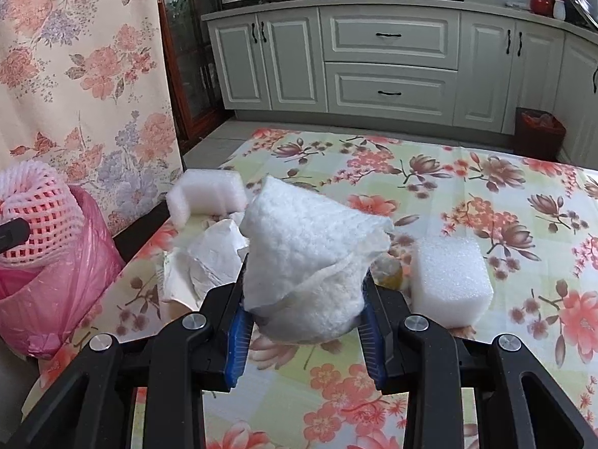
### After a left-right flip of the image, is the white tissue wad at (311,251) to the left or right of the white foam block at (452,292)?
right

### Suppose a laser rangefinder on the camera measures both. Which reflection returns later, the white foam block at (452,292) or the white tissue wad?
the white foam block

### Of the two ends of the x-interval covering the white foam block at (452,292) and the white tissue wad, which, right or left, is set by the white tissue wad?
left

